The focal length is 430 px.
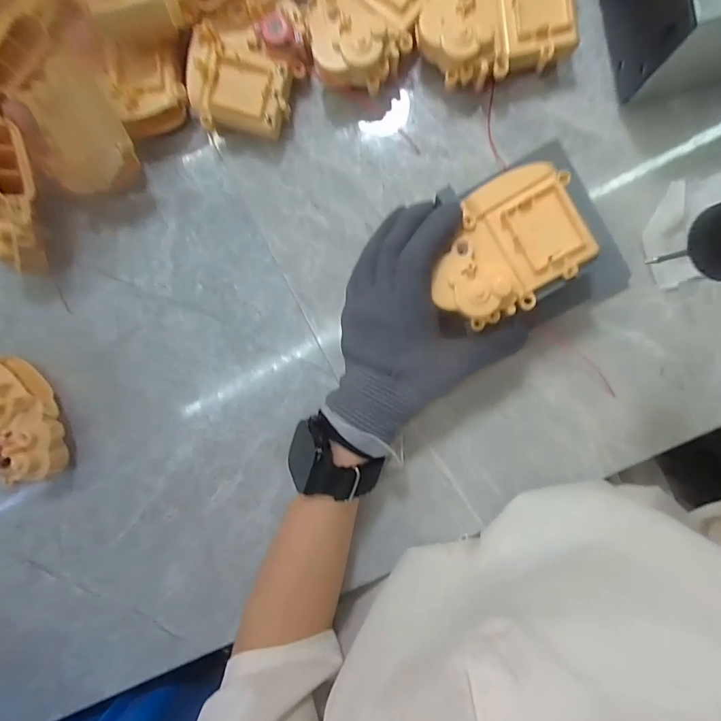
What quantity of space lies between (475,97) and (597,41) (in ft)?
0.292

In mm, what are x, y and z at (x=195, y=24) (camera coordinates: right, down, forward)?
(-112, -228, 288)

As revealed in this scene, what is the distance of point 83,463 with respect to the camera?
0.368 meters

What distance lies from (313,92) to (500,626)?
0.371 meters

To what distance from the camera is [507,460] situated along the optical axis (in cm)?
31.8

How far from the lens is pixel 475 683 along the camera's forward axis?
19.5 centimetres

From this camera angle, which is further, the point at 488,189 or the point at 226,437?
the point at 226,437

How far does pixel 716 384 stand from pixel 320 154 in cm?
33.0

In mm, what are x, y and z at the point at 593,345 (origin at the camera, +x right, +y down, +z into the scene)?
(166, -10, 303)

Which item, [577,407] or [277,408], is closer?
[577,407]

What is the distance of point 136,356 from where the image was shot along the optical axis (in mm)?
356

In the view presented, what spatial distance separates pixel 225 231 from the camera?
334 mm

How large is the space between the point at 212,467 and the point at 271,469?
5.0cm

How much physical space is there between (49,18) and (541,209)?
0.371 meters

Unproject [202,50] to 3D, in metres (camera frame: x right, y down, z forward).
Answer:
(-0.109, -0.214, 0.294)

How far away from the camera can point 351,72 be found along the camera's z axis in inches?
11.22

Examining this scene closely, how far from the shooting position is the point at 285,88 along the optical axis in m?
0.304

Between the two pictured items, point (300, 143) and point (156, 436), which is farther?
point (156, 436)

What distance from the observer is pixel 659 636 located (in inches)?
7.35

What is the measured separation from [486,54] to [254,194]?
18.6 cm

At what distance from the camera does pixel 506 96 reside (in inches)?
11.96
